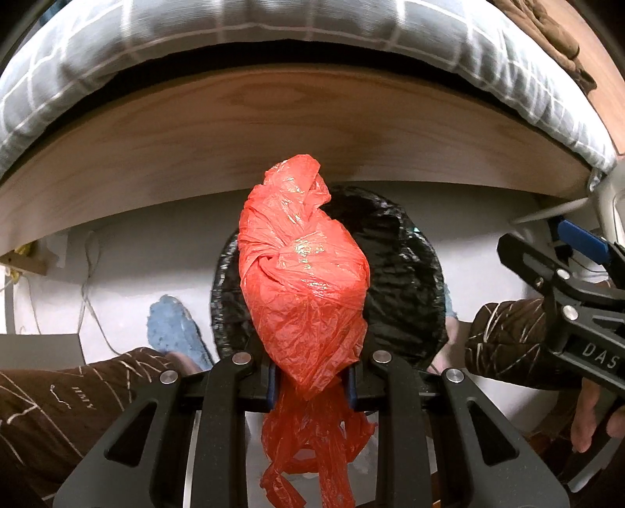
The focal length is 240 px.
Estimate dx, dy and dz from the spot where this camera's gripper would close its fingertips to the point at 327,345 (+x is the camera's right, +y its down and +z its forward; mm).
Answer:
(6, -6, -57)

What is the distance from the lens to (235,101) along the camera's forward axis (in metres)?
0.14

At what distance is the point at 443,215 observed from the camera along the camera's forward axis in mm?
593

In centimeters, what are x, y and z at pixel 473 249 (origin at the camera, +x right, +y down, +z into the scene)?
(48.0, -2.1, 58.9)

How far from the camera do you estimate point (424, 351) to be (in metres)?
0.26

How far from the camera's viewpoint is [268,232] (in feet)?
0.32

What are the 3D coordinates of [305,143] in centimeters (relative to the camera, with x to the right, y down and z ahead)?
(-0.5, -10.6, 20.8)

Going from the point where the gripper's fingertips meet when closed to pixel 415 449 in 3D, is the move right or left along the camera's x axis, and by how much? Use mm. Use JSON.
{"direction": "right", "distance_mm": 25}

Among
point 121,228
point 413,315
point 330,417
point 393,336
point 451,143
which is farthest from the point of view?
point 121,228

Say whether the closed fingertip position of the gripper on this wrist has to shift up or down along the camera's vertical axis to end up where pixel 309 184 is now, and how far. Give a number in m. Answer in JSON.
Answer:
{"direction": "up", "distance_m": 0.073}

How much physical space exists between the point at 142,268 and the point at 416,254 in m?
0.56

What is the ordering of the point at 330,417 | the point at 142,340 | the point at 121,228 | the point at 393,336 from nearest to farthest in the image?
1. the point at 330,417
2. the point at 393,336
3. the point at 142,340
4. the point at 121,228

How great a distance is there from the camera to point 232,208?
51.8 centimetres

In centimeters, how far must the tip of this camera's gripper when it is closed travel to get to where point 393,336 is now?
25.2

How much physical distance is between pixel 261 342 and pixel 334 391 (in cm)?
3.4

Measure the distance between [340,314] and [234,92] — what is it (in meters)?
0.16

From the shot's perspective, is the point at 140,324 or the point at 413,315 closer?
the point at 413,315

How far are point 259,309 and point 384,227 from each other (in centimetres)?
25.7

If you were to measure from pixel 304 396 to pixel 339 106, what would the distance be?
0.635 feet

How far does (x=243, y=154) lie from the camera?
0.21 meters

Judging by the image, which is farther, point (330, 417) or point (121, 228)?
point (121, 228)

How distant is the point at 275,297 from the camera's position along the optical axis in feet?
0.25

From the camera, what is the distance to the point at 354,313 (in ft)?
0.27

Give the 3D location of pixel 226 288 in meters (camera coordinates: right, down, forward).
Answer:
(-0.092, 0.035, 0.252)

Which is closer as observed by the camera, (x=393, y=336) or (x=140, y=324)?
(x=393, y=336)

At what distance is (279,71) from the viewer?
124mm

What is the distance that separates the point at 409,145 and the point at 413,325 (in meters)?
0.23
